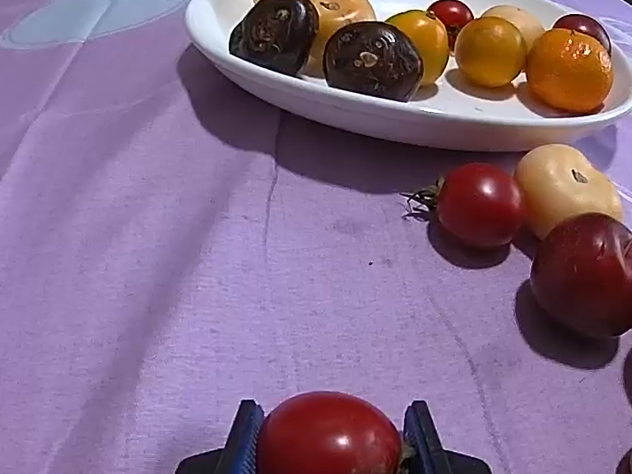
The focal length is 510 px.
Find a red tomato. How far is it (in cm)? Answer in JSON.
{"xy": [328, 460], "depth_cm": 9.7}
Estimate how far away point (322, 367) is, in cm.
14.3
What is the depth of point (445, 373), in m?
0.145
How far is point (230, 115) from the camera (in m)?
0.225
